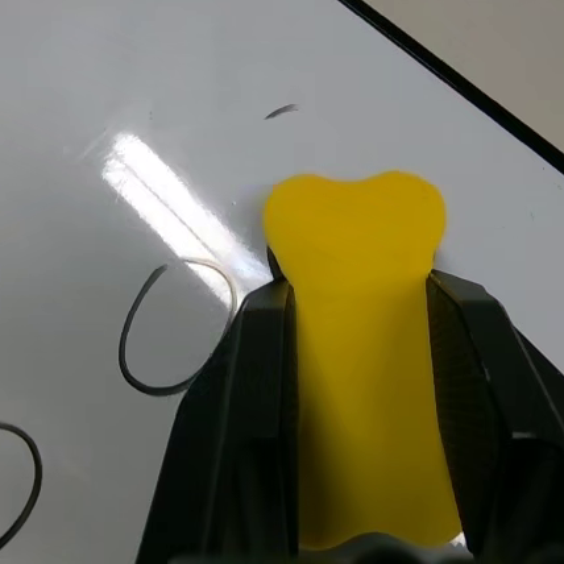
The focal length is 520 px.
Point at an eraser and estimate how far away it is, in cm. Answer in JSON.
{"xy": [357, 327], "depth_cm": 9.2}
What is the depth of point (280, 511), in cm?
6.5
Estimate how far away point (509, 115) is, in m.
0.135
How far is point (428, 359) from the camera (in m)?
0.091
